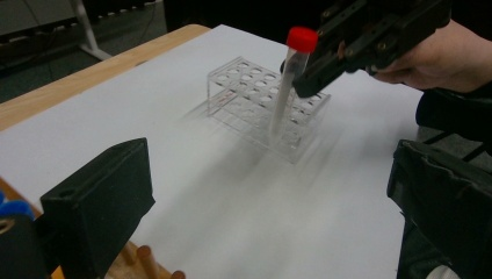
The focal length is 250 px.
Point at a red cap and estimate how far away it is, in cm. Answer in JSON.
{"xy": [303, 36], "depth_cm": 17.6}
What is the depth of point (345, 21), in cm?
21.0
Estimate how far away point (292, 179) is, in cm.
32.3
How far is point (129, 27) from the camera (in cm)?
203.1
